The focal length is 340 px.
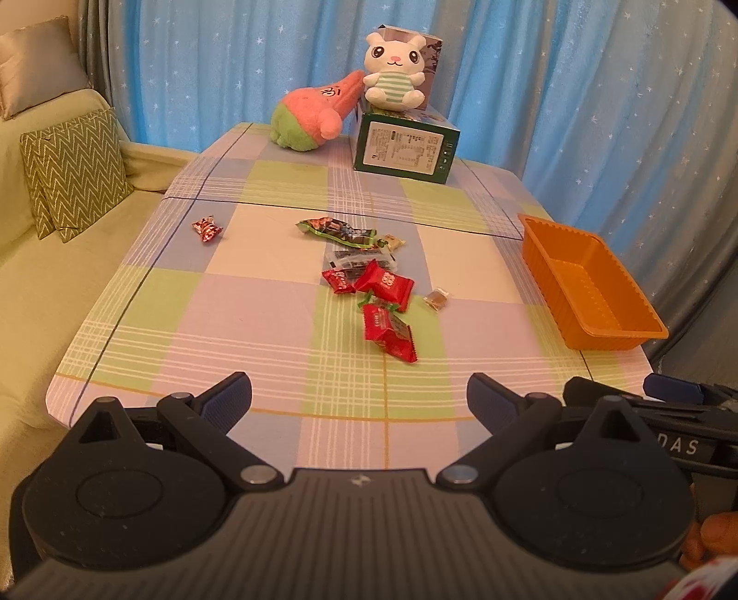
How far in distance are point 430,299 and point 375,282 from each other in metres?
0.07

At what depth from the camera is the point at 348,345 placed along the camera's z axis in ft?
1.18

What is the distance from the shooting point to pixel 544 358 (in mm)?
389

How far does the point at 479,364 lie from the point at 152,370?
34.8 cm

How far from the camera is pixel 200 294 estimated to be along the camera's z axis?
0.37 m

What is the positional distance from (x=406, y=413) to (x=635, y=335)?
34.1 cm

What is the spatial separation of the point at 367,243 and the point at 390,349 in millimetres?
168

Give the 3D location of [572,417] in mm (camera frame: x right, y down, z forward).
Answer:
(61, 36, 81)

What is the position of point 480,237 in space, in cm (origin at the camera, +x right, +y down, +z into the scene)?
(20.9, -9.4, 56.8)

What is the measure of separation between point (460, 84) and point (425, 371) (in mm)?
829

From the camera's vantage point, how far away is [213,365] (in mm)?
309

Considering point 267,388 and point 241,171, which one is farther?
point 241,171

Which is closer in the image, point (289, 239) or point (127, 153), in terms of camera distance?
point (289, 239)

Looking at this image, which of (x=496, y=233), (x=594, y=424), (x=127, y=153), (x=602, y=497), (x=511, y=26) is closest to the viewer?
(x=602, y=497)

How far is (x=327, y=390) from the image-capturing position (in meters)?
0.32

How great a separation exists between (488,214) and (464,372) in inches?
15.76

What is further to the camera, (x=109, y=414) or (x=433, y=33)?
(x=433, y=33)

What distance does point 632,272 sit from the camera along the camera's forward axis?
3.285 feet

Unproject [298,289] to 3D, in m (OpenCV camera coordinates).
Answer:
(-0.072, -0.003, 0.404)

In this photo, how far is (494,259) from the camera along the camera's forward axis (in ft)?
1.74

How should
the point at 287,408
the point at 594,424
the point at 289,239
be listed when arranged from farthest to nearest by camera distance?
the point at 289,239 → the point at 287,408 → the point at 594,424

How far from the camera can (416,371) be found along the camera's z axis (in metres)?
0.35

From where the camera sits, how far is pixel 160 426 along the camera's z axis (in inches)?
3.19
